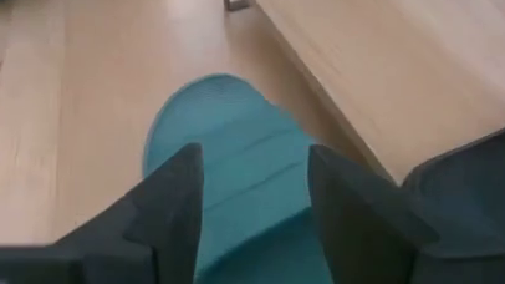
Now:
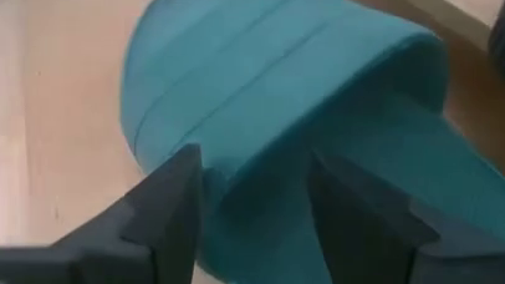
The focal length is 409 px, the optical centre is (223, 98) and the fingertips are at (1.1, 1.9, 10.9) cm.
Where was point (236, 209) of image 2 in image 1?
out of view
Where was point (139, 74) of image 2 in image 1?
[158, 158]
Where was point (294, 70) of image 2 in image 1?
[275, 194]
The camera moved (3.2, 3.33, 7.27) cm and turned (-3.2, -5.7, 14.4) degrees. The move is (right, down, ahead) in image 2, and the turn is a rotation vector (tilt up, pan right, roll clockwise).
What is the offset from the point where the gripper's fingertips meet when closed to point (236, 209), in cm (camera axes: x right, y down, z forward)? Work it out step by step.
Match in image 1: out of view, so can't triangulate
Depth by eye: about 12.7 cm
Right of the camera = (x - centre x) * depth / focal length = (236 - 223) * 12.7 / 409 = 0.4 cm
Down from the camera = (y - centre y) * depth / focal length = (209 - 98) * 12.7 / 409 = 3.4 cm
From the fingertips = (right, down, depth) - fingertips = (0.4, 3.4, 12.7) - (1.1, 1.9, 10.9) = (-0.7, 1.5, 1.8) cm
If I closed now, would that point be between the fingertips? no
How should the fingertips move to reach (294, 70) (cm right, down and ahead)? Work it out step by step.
Match in image 1: (275, 194)
Lens distortion: small
With the camera's turn undone = (275, 194) rotated by (3.2, 5.7, -14.4) degrees = (336, 151)
Shift in y = 151 - 70 = 81 px
Pixels from centre = 151 - 98 = 53 px
Depth = (focal length * move down - pixels from centre * move ahead) / shift = (409 * 3.33 - 53 * 7.27) / 81 = (1361.97 - 385.31) / 81 = 976.66 / 81 = 12.1 cm
Right of the camera = (x - centre x) * depth / focal length = (294 - 223) * 12.1 / 409 = 2.1 cm
Down from the camera = (y - centre y) * depth / focal length = (70 - 98) * 12.1 / 409 = -0.8 cm
From the fingertips = (right, down, depth) - fingertips = (2.1, -0.8, 12.1) - (1.1, 1.9, 10.9) = (1.0, -2.7, 1.2) cm
If I closed now, would that point be between the fingertips? no
